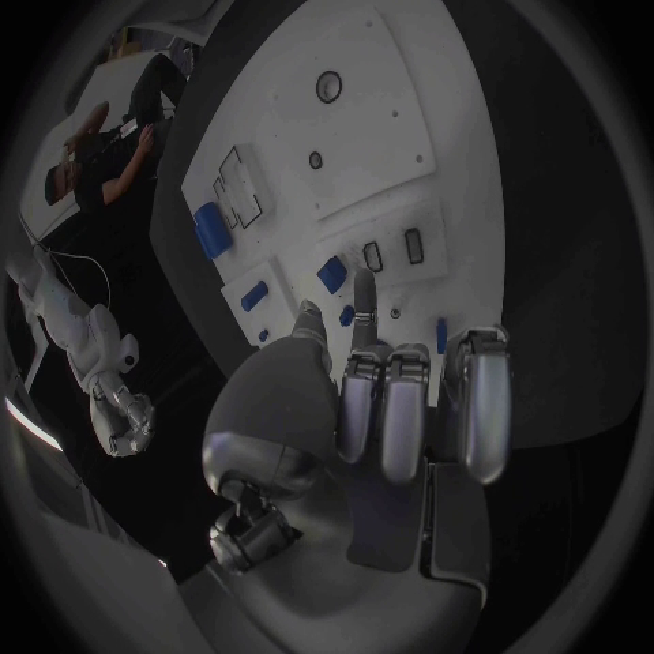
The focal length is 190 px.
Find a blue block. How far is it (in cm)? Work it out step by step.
Pixel: (333, 273)
Edge pixels: (324, 265), (342, 283)
Span in the image = √((342 − 324)² + (283 − 265)²) = 25 px
Actual span ≈ 2.1 cm
Depth = focal length × actual span / span in the image = 190 × 2.1 / 25 = 16.0 cm
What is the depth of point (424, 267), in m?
0.14
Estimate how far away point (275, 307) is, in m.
0.25
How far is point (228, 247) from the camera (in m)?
0.24
